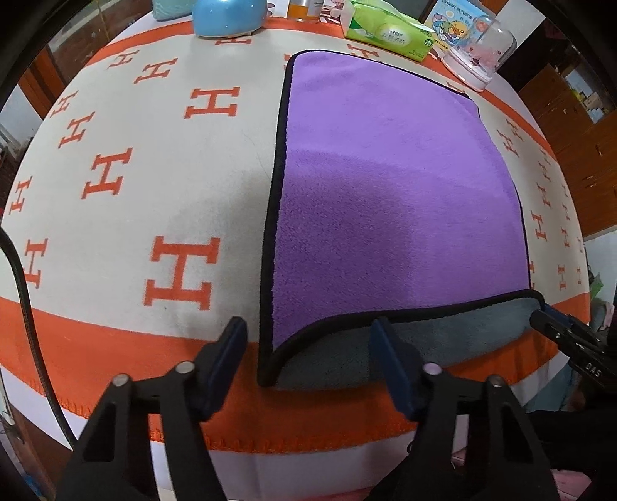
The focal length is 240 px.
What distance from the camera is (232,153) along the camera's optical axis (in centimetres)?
15.4

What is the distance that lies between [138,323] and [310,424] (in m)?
0.126

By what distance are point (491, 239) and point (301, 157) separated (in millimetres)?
194

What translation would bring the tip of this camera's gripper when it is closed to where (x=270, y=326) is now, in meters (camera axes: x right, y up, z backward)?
(-0.021, -0.002, 0.000)

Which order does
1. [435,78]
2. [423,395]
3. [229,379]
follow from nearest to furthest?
[423,395] < [229,379] < [435,78]

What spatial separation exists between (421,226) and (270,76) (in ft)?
0.651

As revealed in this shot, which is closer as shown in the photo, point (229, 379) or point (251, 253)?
point (229, 379)

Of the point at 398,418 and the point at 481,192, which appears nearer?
the point at 398,418

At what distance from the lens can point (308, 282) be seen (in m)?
0.140

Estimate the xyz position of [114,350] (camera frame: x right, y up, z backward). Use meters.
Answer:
(-0.127, -0.060, -0.110)

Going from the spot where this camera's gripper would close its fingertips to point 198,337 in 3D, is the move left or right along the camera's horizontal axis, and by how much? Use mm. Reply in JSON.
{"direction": "left", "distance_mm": 64}

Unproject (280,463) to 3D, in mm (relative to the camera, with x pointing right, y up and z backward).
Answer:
(-17, -135, -114)

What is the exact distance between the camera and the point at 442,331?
5.55 inches

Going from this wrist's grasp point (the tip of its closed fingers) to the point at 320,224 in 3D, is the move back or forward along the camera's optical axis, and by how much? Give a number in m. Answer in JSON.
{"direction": "forward", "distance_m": 0.018}

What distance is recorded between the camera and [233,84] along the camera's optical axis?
170mm

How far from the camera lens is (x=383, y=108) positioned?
0.186 meters

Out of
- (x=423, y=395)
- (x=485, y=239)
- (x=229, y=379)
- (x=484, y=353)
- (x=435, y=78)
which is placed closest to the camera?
(x=423, y=395)

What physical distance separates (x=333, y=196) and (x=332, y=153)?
0.122 feet

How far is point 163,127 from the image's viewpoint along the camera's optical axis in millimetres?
149

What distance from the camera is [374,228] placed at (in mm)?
156

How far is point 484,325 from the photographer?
150 mm

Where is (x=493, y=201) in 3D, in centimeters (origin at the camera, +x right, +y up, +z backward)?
(20.3, 6.5, -19.4)

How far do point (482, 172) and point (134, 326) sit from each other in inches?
13.73

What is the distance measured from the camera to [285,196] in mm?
149

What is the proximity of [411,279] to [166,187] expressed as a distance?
0.601 ft

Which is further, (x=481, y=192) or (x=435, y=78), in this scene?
(x=435, y=78)

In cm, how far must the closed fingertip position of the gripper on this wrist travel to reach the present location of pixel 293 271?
3.1
